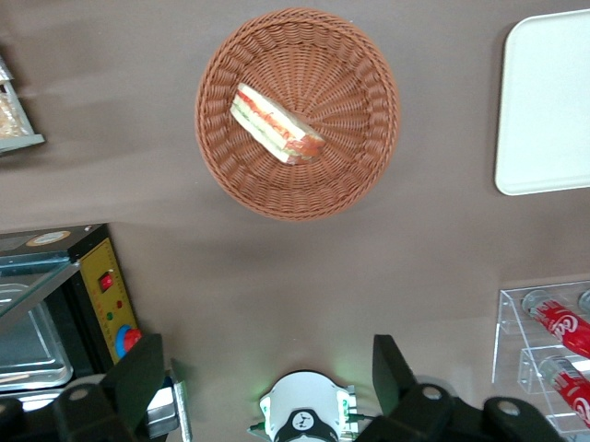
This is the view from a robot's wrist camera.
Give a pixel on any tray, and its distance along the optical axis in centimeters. [548, 101], 55 centimeters
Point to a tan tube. I can't see the tan tube here.
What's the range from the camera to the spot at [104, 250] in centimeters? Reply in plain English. It's roughly 60 centimeters from the lens.
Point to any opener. The camera can't see the opener from here.
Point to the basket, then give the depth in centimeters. [355, 170], 56 centimeters
